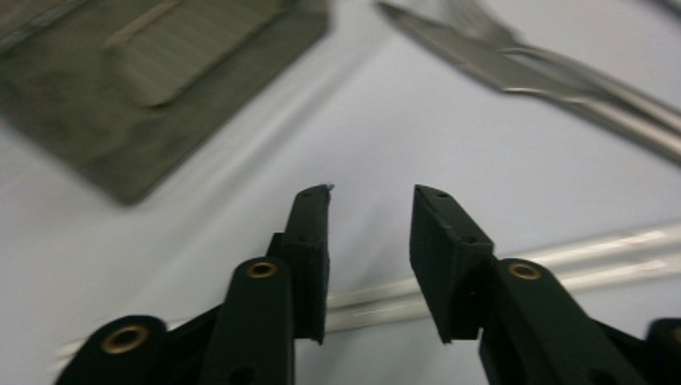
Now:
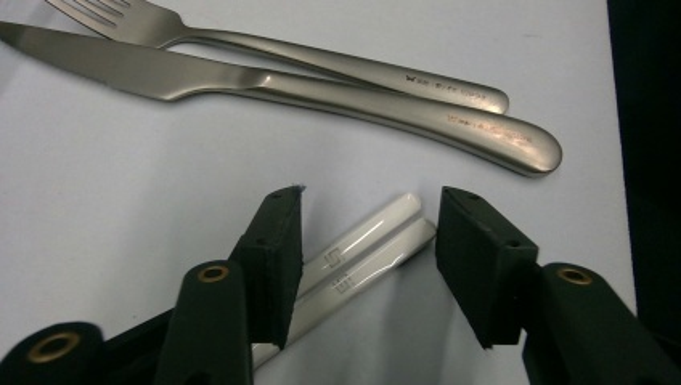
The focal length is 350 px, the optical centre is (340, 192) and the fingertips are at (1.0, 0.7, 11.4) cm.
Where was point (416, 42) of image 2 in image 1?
out of view
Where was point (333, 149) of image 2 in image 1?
[619, 167]
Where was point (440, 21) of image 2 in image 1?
out of view
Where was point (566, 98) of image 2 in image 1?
out of view
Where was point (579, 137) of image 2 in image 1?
out of view
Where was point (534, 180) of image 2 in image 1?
out of view
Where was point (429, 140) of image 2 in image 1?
out of view
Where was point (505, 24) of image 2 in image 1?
out of view
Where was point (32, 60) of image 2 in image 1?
[404, 32]
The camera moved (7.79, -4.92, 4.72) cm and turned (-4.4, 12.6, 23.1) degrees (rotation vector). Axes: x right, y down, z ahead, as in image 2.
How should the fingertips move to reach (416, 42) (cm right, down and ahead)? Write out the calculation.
Match in image 1: out of view, so can't triangulate
Depth by eye ~ 14.2 cm
Right of the camera = (x - centre x) * depth / focal length = (416 - 340) * 14.2 / 350 = 3.1 cm
Down from the camera = (y - centre y) * depth / focal length = (42 - 192) * 14.2 / 350 = -6.1 cm
From the fingertips = (right, down, depth) - fingertips = (3.1, -6.1, 14.2) - (1.0, 0.7, 11.4) = (2.1, -6.8, 2.8) cm
Between the fingers? no
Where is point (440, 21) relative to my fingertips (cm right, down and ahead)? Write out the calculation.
Match in image 1: out of view, so can't triangulate
Depth by eye ~ 14.5 cm
Right of the camera = (x - centre x) * depth / focal length = (440 - 340) * 14.5 / 350 = 4.1 cm
Down from the camera = (y - centre y) * depth / focal length = (21 - 192) * 14.5 / 350 = -7.1 cm
From the fingertips = (right, down, depth) - fingertips = (4.1, -7.1, 14.5) - (1.0, 0.7, 11.4) = (3.1, -7.8, 3.1) cm
Between the fingers? no
